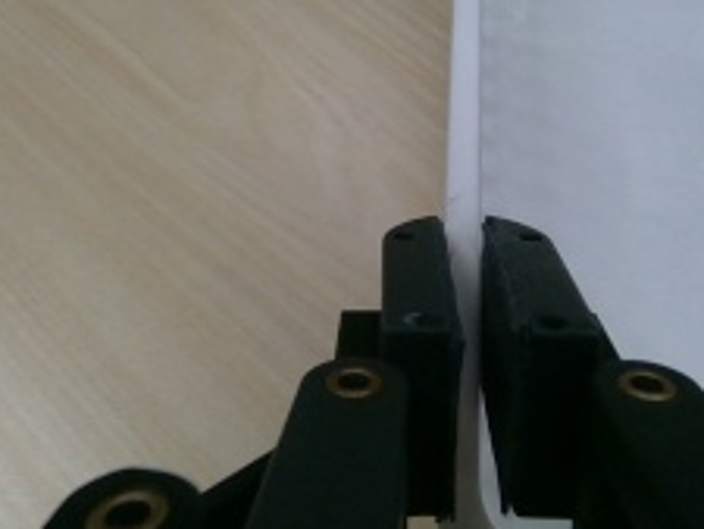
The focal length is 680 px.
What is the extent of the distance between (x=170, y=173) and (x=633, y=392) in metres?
0.165

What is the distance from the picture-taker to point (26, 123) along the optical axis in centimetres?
21.2

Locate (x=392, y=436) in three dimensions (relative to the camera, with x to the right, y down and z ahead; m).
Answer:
(0.004, 0.016, 0.063)

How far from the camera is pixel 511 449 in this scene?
0.248ft

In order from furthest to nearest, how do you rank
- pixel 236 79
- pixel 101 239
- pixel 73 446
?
pixel 236 79 > pixel 101 239 > pixel 73 446

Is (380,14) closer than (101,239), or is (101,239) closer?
(101,239)

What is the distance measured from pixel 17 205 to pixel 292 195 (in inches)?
3.08

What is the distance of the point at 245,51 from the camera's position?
0.738 ft

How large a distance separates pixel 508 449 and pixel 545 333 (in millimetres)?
15

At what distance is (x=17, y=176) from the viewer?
0.203 meters

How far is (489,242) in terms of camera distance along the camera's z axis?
92 mm

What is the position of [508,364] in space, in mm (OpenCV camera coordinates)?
(18, 11, 76)

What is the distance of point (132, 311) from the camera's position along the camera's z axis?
18.5cm

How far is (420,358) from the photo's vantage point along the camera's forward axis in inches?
2.93

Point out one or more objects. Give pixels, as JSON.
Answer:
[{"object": "thin white wall", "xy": [467, 82]}]

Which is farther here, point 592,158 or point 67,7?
point 67,7

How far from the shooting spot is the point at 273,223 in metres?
0.197

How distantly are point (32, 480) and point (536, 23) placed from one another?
203mm
